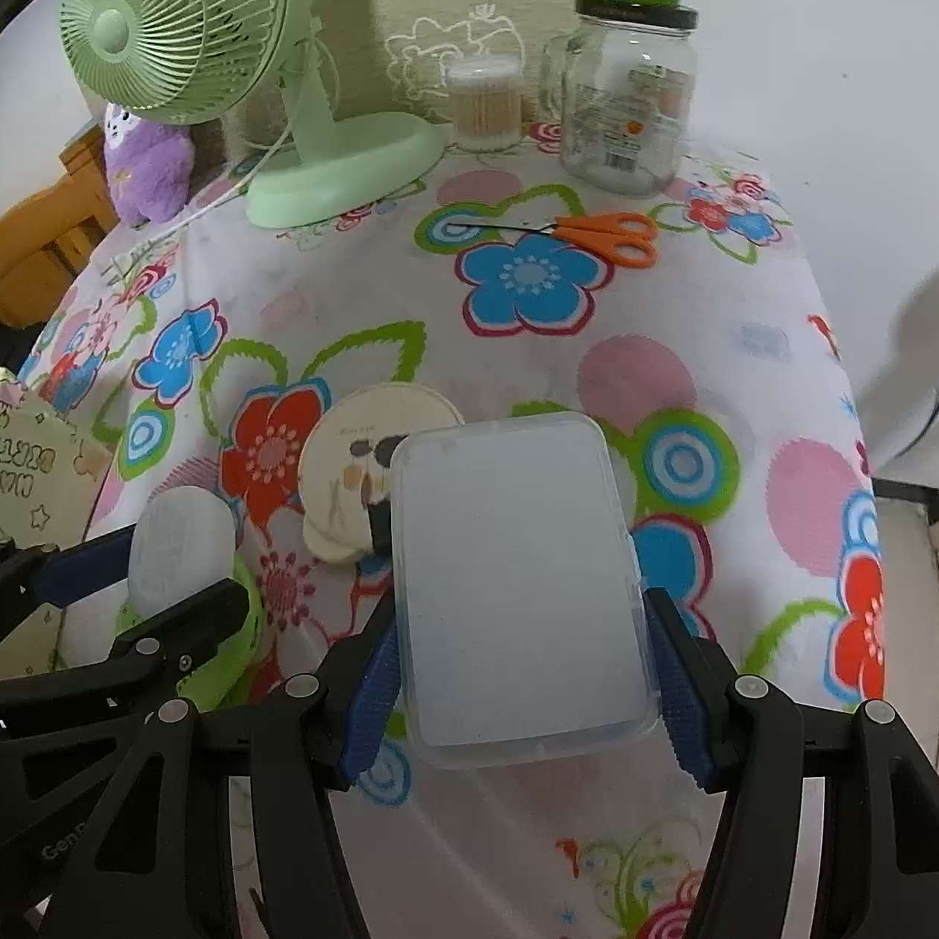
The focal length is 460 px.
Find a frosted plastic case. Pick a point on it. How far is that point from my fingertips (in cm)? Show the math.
Where the fingertips would meet: pixel (530, 606), depth ≈ 12.9 cm
Frosted plastic case: pixel (516, 566), depth ≈ 10.2 cm
Ahead = object depth − fingertip depth = 10.2 − 12.9 = -2.7 cm
Right of the fingertips ≈ -0.3 cm
Down from the fingertips ≈ -1.7 cm
Straight-line distance = √(ahead² + right² + down²) = √((-2.7)² + (-0.3)² + (-1.7)²) = 3.2 cm
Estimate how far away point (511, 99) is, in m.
0.259
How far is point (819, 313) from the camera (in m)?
0.219
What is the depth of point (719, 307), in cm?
21.8
